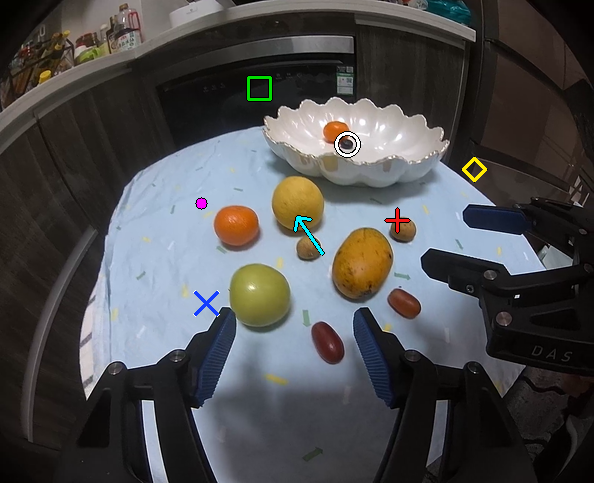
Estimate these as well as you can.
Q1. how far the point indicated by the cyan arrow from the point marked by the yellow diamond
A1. It's about 60.8 cm.

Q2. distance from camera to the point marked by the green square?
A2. 50.5 cm from the camera.

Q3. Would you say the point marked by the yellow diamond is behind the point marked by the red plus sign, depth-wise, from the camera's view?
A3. Yes

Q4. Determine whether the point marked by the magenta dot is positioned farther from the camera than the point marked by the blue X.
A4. Yes

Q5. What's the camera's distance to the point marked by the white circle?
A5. I'd say 34.2 cm.

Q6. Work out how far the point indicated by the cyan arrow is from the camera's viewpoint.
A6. 21.7 cm, roughly.

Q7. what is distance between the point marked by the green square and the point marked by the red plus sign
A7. Around 54.5 cm.

